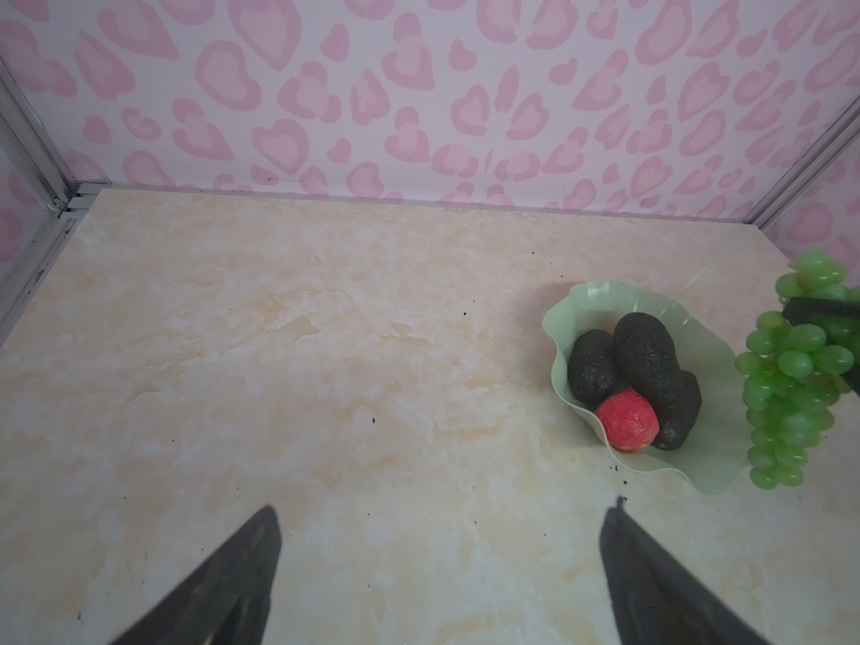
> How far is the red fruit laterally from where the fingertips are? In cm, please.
18.5 right
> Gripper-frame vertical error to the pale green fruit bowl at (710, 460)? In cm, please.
17.2 down
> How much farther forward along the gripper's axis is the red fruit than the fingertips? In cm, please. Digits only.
20.7
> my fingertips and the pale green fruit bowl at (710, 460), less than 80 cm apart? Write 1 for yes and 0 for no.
1
